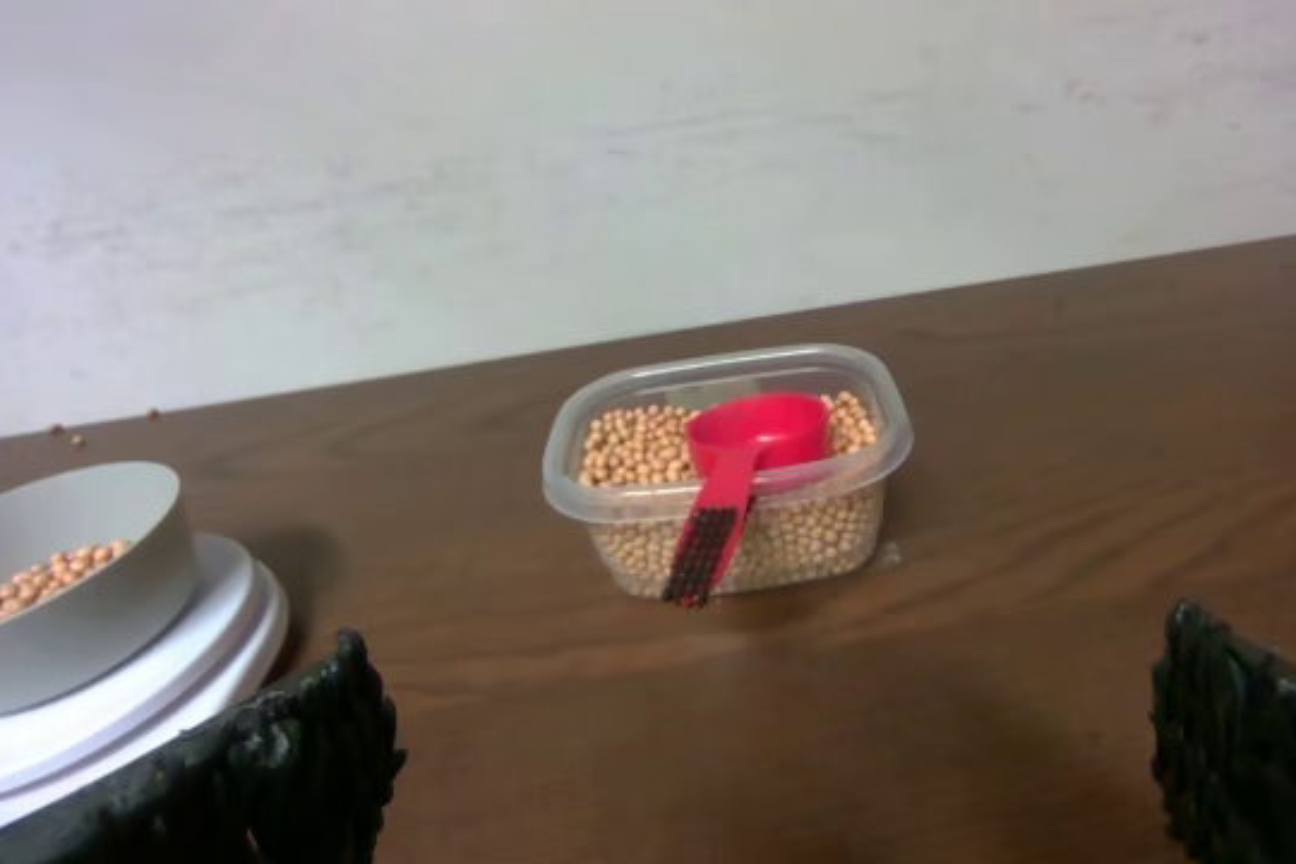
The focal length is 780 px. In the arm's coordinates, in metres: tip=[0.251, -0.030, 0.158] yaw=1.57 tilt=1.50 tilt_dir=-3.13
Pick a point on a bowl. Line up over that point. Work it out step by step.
Bowl: at (106, 502)
Spot straight below the gripper: below the picture
Gap right in the picture: about -0.314 m
Gap up in the picture: about 0.227 m
Picture right, in the arm's axes = (cos(yaw), sin(yaw)) = (cos(1.57), sin(1.57)) = (0.001, 1.000)
Picture up, in the arm's axes = (-sin(yaw), cos(yaw)) = (-1.000, 0.001)
Move = gap right * picture right + gap up * picture up = -0.314 * (0.001, 1.000) + 0.227 * (-1.000, 0.001) = (-0.227, -0.314) m
New position = tip + move = (0.251, -0.030) + (-0.227, -0.314) = (0.024, -0.344) m
Distance to move = sqrt((-0.227)^2 + (-0.314)^2) = 0.387 m
Lined up to begin with (within 0.02 m)? 0.387 >= 0.02, so no
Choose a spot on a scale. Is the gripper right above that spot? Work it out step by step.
Scale: at (70, 740)
Spot straight below the gripper: below the picture
Gap right in the picture: about -0.268 m
Gap up in the picture: about 0.123 m
Picture right, in the arm's axes = (cos(yaw), sin(yaw)) = (cos(1.57), sin(1.57)) = (0.001, 1.000)
Picture up, in the arm's axes = (-sin(yaw), cos(yaw)) = (-1.000, 0.001)
Move = gap right * picture right + gap up * picture up = -0.268 * (0.001, 1.000) + 0.123 * (-1.000, 0.001) = (-0.123, -0.268) m
New position = tip + move = (0.251, -0.030) + (-0.123, -0.268) = (0.128, -0.298) m
Distance to move = sqrt((-0.123)^2 + (-0.268)^2) = 0.295 m
Lined up (within 0.02 m)? 0.295 >= 0.02, so no
